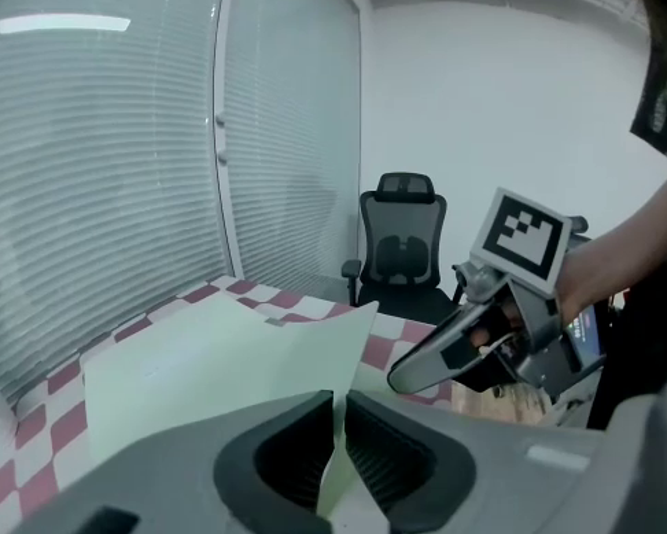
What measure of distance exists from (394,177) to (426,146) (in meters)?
0.388

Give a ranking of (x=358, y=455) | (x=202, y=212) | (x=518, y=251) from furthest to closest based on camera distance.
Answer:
1. (x=202, y=212)
2. (x=518, y=251)
3. (x=358, y=455)

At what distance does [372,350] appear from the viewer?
11.33 inches

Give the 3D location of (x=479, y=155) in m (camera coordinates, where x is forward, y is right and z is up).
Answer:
(1.166, 0.977, 0.785)

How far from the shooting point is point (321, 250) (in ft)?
3.807

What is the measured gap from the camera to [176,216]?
463 mm

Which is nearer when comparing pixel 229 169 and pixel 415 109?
pixel 229 169

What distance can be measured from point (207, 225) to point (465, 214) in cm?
151.9

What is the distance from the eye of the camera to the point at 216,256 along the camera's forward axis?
0.595m

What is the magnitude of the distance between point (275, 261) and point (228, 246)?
245mm

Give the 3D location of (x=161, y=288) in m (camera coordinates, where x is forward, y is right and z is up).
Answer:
(0.443, -0.440, -0.045)

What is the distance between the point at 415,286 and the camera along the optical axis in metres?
1.280

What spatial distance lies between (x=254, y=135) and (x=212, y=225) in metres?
0.335

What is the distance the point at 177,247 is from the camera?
18.83 inches

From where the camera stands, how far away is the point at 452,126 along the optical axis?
1.172 metres

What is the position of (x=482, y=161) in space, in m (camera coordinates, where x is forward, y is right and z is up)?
(1.170, 0.998, 0.750)

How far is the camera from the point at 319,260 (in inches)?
45.24

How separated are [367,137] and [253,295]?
1.412m

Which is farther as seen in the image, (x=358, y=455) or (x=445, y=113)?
(x=445, y=113)

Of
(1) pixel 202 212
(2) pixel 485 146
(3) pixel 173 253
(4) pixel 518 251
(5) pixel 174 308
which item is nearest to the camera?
(4) pixel 518 251

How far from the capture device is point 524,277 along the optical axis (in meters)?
0.104

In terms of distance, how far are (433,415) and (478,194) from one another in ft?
5.322

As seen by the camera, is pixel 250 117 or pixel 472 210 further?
pixel 472 210
